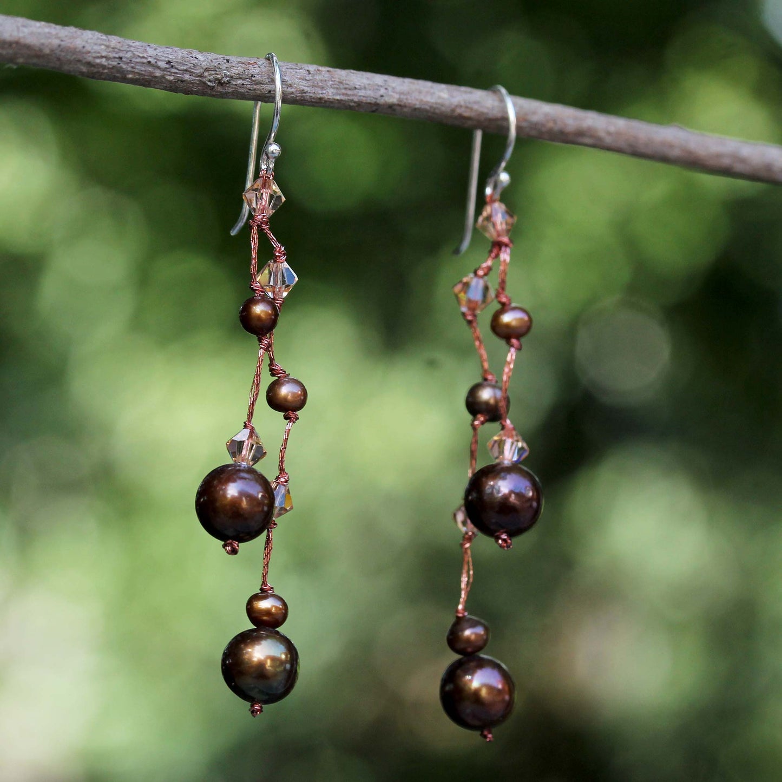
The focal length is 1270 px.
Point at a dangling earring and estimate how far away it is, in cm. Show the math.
Location: (238, 479)
Edges: (252, 714), (266, 57)
Size in the image = √((266 − 252)² + (714 − 57)²) = 657 px
Real size ≈ 6.6 cm
Distance = focal length × real size ÷ size in the image = 1270 × 6.6 ÷ 657 = 12.8 cm
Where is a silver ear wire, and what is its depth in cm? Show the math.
Location: (268, 144)
Edges: (235, 235), (276, 56)
Size in the image = √((276 − 235)² + (235 − 56)²) = 184 px
Real size ≈ 1.9 cm
Distance = focal length × real size ÷ size in the image = 1270 × 1.9 ÷ 184 = 13.1 cm
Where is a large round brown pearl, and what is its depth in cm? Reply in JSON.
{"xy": [235, 503], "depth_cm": 12.4}
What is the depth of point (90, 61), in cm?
12.4
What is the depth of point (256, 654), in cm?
12.7
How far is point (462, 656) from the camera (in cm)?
14.2
